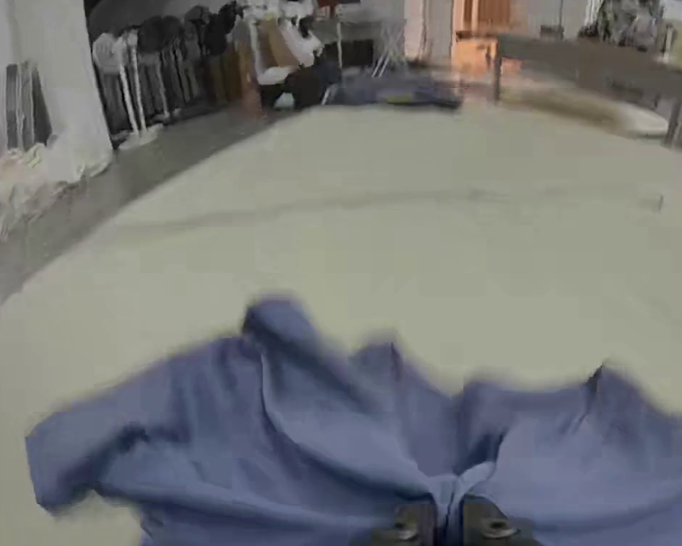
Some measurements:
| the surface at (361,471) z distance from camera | 16.2 centimeters |
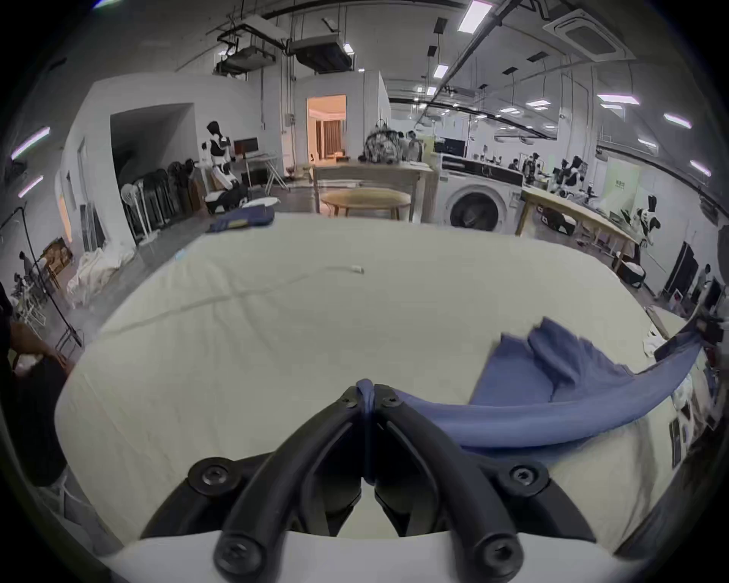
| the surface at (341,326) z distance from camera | 38.2 centimeters |
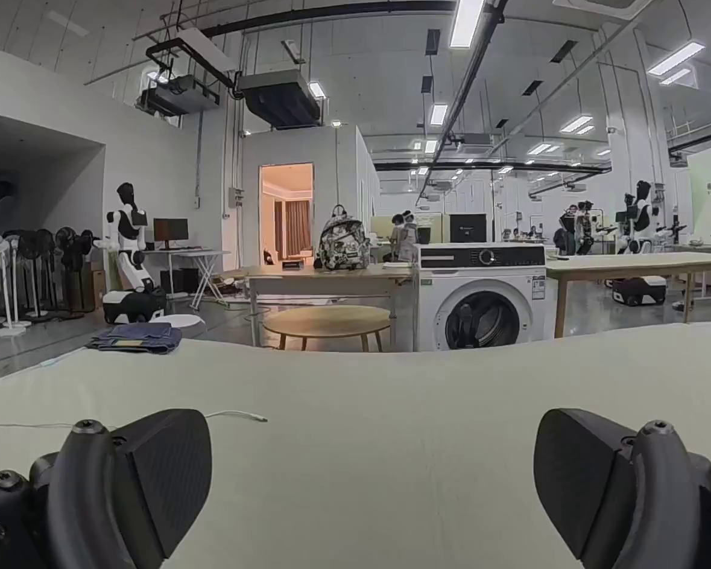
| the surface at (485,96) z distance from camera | 796.3 centimeters |
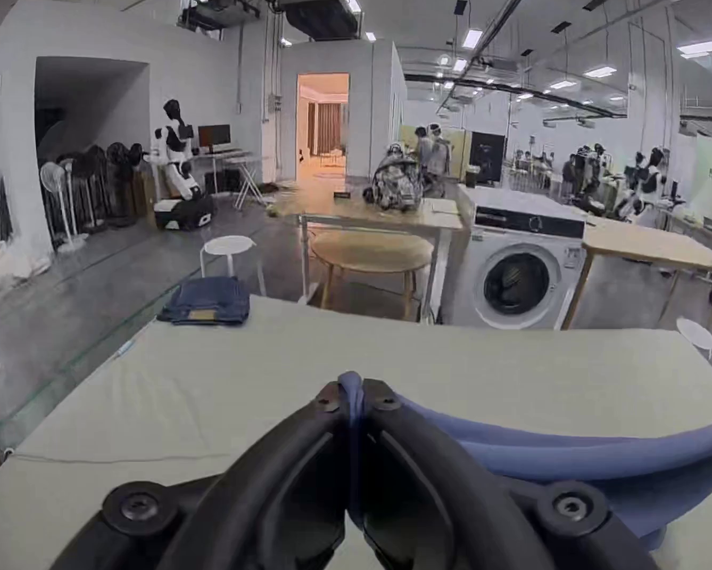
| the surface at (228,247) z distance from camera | 170.0 centimeters |
